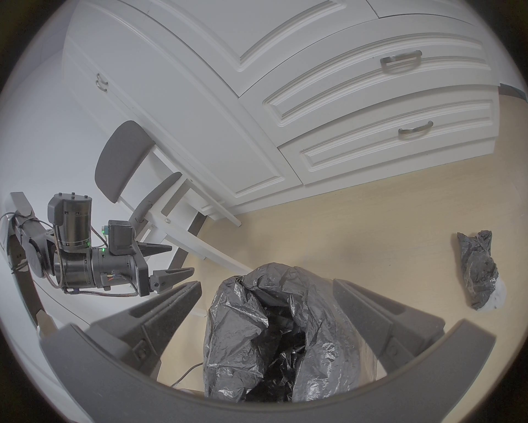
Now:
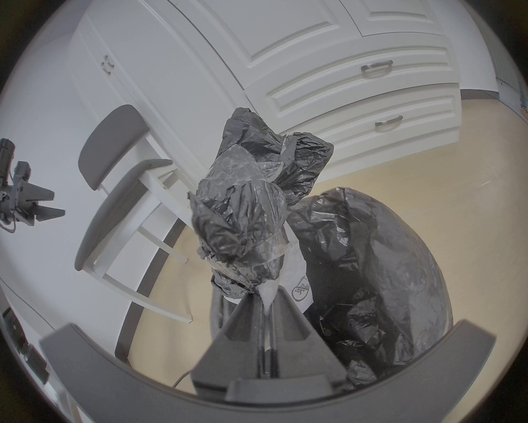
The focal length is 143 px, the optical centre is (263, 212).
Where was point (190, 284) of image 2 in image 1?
[207, 282]
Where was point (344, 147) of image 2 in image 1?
[362, 156]
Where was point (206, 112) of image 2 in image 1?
[206, 124]
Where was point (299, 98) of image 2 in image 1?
[303, 102]
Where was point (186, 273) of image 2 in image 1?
[204, 271]
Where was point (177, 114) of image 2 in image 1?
[178, 127]
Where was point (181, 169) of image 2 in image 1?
[192, 176]
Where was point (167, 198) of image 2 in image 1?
[171, 232]
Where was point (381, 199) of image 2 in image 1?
[396, 224]
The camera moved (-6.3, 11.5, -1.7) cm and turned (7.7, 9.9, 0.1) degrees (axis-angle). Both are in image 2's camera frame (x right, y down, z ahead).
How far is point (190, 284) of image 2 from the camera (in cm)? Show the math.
Same point in image 1: (207, 282)
Lens distortion: too large to triangulate
Estimated depth ≈ 57.9 cm
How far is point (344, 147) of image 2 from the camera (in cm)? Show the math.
Same point in image 1: (362, 156)
Lens distortion: too large to triangulate
Estimated depth ≈ 43.7 cm
